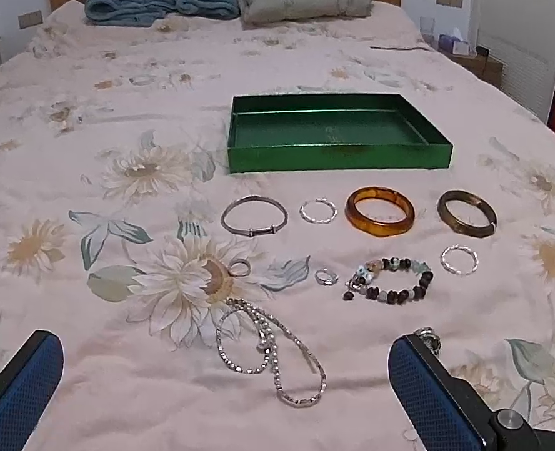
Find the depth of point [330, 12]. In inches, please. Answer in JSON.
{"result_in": 52.2}
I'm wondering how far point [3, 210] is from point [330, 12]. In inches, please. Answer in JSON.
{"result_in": 53.2}
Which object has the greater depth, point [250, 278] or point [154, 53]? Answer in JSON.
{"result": "point [154, 53]"}
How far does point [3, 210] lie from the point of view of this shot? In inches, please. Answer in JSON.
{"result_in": 16.0}
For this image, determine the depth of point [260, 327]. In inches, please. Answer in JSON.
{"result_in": 11.5}
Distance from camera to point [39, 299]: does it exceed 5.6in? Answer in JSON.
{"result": true}
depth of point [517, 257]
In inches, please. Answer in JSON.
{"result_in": 13.8}
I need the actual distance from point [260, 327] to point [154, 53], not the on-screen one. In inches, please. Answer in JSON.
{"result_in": 42.4}
